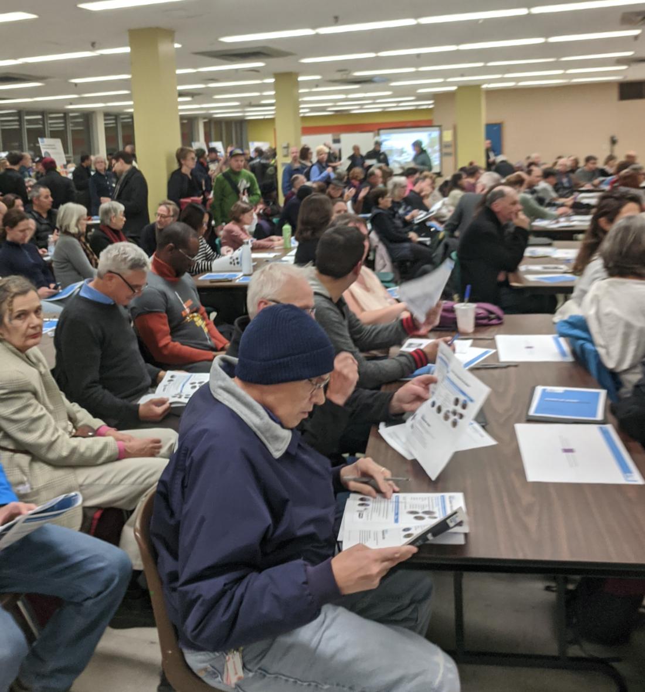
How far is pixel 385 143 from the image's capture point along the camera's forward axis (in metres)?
19.0

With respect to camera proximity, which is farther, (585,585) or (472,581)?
(472,581)

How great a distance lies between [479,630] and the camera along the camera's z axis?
234cm

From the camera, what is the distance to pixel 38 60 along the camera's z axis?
37.0 ft

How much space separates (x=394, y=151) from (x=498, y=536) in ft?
60.2

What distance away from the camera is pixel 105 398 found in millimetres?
2863

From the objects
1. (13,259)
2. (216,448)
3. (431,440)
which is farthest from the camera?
(13,259)

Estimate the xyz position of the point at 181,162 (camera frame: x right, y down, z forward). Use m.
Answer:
(-1.66, -2.15, 8.73)

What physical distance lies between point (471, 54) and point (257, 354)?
12855mm

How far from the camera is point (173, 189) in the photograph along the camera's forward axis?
880 cm

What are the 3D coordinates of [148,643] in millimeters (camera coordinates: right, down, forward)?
(-550, 942, 2354)

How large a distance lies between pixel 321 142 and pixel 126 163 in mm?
11901

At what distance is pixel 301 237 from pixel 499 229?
4.25ft

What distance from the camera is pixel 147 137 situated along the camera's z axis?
30.9 feet

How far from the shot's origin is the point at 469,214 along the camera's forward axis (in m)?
6.25

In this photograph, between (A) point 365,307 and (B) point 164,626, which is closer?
(B) point 164,626

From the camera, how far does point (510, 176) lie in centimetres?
803

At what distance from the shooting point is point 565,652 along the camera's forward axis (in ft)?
6.77

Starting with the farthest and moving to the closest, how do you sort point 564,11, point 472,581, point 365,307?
point 564,11
point 365,307
point 472,581

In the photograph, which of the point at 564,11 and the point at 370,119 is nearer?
the point at 564,11

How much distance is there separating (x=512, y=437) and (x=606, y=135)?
831 inches

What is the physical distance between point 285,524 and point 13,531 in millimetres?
671

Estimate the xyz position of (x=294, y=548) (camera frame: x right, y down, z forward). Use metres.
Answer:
(-0.06, 0.39, 1.44)
